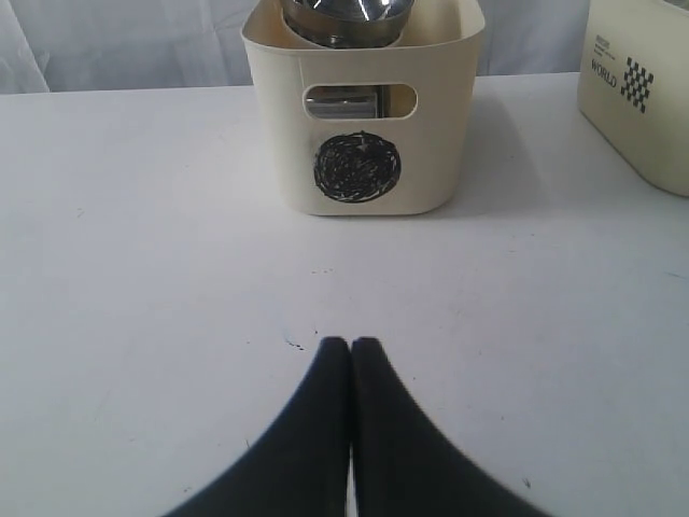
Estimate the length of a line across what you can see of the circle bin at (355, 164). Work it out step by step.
Real span ≈ 15.4 cm
Opposite edges: (261, 107), (468, 107)
Span in the image = 468 - 261 = 207 px
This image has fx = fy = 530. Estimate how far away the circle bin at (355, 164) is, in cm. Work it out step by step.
Depth = focal length · real span / span in the image = 530 · 15.4 / 207 = 39.4 cm
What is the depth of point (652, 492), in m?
0.25
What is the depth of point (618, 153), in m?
0.51
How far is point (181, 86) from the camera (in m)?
0.76
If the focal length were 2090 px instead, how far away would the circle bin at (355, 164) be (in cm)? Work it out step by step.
Depth = focal length · real span / span in the image = 2090 · 15.4 / 207 = 155.5 cm
